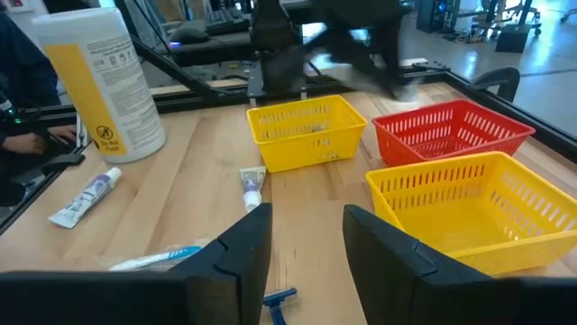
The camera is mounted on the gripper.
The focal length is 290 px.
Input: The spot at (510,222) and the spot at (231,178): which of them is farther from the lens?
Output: The spot at (231,178).
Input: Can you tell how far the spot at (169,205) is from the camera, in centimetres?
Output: 37.3 centimeters.
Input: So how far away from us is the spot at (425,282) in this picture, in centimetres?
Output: 5.6 centimeters.
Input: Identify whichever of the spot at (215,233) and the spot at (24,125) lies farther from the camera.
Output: The spot at (24,125).
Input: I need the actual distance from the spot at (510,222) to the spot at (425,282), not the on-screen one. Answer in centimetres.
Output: 30.8 centimeters.
